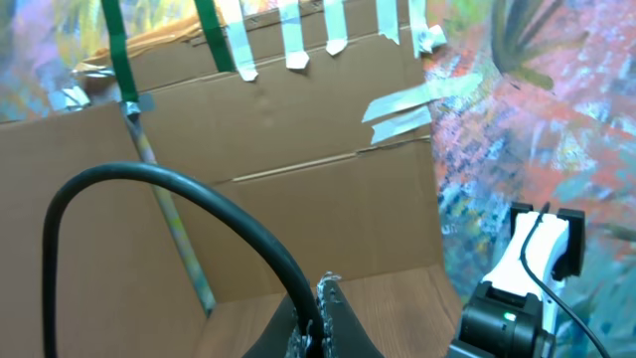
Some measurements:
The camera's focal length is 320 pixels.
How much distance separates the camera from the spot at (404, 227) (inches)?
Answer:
41 inches
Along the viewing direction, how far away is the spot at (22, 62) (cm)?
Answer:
89 centimetres
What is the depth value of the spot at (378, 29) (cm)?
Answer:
82 centimetres
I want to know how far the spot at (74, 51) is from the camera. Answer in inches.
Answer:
34 inches
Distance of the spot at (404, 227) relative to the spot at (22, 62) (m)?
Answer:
1.20 metres
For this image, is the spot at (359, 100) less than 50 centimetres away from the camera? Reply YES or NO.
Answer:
NO
